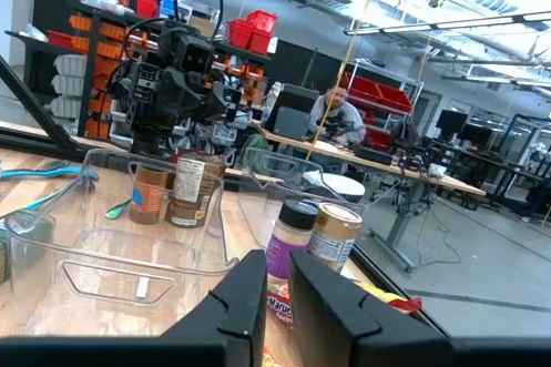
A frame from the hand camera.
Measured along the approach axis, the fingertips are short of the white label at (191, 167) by 41 cm.
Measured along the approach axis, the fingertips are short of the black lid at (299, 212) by 29 cm.
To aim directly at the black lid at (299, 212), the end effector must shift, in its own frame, down.
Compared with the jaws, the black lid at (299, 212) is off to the right.
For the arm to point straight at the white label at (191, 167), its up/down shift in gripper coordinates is 8 cm down.
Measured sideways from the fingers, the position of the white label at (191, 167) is 8 cm left.
